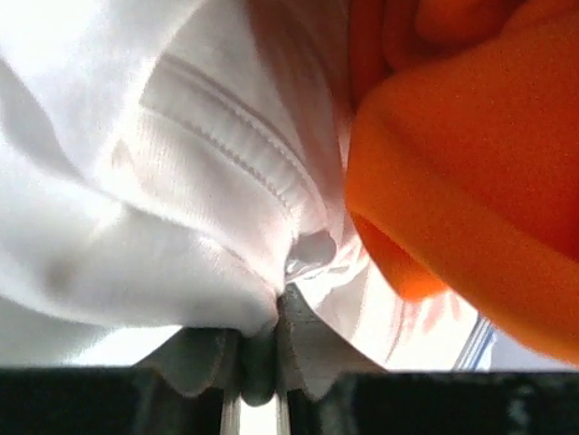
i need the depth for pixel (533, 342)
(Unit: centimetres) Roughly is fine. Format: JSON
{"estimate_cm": 9}
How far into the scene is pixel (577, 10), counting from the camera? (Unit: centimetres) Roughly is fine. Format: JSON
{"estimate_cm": 10}
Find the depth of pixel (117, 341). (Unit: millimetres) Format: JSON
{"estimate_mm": 118}
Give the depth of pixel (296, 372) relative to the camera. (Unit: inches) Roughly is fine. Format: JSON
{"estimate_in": 3}
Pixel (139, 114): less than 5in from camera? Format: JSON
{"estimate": true}
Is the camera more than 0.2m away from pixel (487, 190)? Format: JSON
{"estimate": false}
